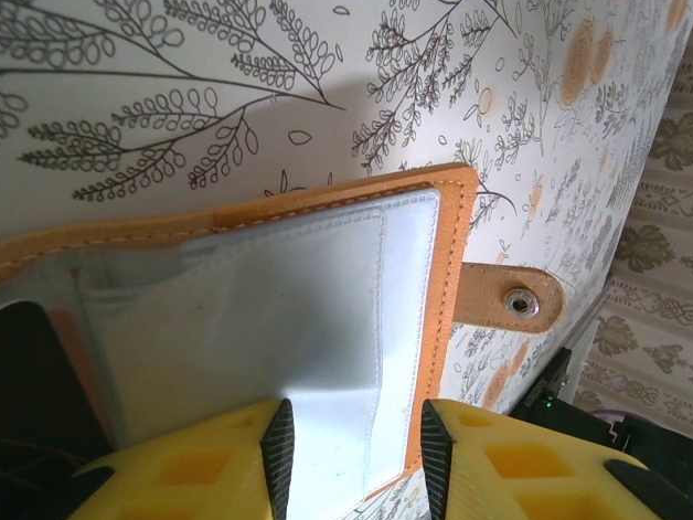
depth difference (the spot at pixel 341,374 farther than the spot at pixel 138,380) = 2.8cm
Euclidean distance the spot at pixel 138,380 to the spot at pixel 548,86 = 19.8cm
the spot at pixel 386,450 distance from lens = 12.0cm
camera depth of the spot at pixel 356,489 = 11.9cm
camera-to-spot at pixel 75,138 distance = 6.1cm
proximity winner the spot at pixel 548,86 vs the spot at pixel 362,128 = the spot at pixel 362,128
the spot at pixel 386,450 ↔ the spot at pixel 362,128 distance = 8.7cm
